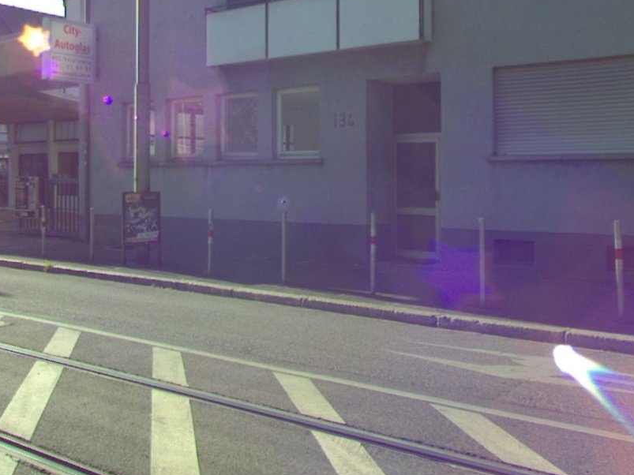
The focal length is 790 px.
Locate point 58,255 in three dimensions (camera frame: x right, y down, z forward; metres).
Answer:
(-5.12, 0.36, 15.18)

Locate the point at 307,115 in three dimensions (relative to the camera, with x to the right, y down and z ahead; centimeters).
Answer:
(-28, -313, 2076)

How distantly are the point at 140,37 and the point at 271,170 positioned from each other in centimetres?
452

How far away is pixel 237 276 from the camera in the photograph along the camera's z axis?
12.1 m

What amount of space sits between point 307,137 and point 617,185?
10.7 metres

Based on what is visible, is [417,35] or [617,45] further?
[417,35]

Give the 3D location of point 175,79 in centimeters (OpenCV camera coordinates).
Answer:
(-290, -314, 1572)

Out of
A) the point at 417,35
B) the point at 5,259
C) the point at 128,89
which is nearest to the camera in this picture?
the point at 417,35

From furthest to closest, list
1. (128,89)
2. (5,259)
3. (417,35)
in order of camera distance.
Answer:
(128,89) → (5,259) → (417,35)

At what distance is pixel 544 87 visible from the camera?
11.7 metres

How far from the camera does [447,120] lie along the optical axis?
529 inches

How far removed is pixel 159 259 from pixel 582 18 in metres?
8.07

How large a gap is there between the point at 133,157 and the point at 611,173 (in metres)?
9.73

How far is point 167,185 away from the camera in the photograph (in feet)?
52.6

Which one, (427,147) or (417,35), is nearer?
(417,35)

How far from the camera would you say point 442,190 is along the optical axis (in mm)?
13568

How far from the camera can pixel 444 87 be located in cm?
1249

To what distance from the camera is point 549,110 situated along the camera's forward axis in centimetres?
1176

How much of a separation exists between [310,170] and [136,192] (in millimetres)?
4554

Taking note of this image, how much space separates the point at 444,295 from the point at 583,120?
134 inches

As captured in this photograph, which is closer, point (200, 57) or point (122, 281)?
point (122, 281)

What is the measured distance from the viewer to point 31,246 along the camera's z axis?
17151mm

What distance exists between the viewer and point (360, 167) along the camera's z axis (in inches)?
529
